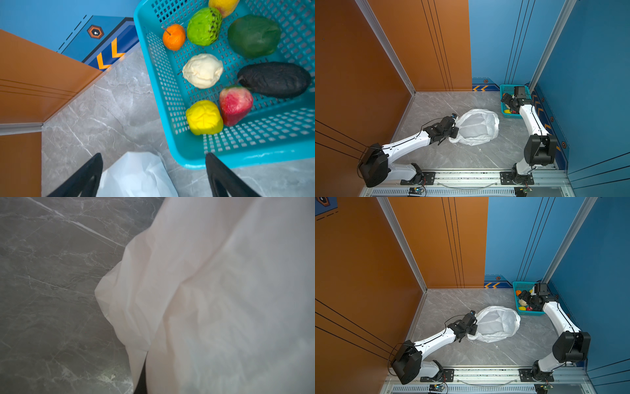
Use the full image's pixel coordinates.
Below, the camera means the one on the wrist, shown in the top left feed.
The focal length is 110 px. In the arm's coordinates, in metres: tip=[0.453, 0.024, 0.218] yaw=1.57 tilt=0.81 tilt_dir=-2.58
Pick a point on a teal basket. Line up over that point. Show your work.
Teal basket: at (187, 158)
Going straight down, the gripper lands at: (188, 135)
Offset right in the picture ≈ 0.006 m
Offset up in the picture ≈ -0.027 m
Picture right, in the arm's axes = (cos(yaw), sin(yaw)) = (cos(1.57), sin(1.57)) = (0.001, 1.000)
Picture up, in the arm's axes = (-sin(yaw), cos(yaw)) = (-1.000, 0.001)
Move = offset right * picture right + offset up * picture up = 0.006 * (0.001, 1.000) + (-0.027) * (-1.000, 0.001) = (0.027, 0.006) m
Target = tip + move = (0.453, 0.024) + (0.027, 0.006) = (0.480, 0.030) m
Distance to move = sqrt(0.027^2 + 0.006^2) = 0.028 m
Already lined up (within 0.02 m)? 0.028 >= 0.02, so no
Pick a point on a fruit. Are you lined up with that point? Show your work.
Fruit: at (203, 70)
Going straight down, the gripper lands at: (188, 135)
Offset right in the picture ≈ 0.036 m
Offset up in the picture ≈ 0.116 m
Picture right, in the arm's axes = (cos(yaw), sin(yaw)) = (cos(1.57), sin(1.57)) = (0.001, 1.000)
Picture up, in the arm's axes = (-sin(yaw), cos(yaw)) = (-1.000, 0.001)
Move = offset right * picture right + offset up * picture up = 0.036 * (0.001, 1.000) + 0.116 * (-1.000, 0.001) = (-0.116, 0.036) m
Target = tip + move = (0.453, 0.024) + (-0.116, 0.036) = (0.337, 0.060) m
Distance to move = sqrt((-0.116)^2 + 0.036^2) = 0.121 m
Lined up (within 0.02 m)? 0.121 >= 0.02, so no
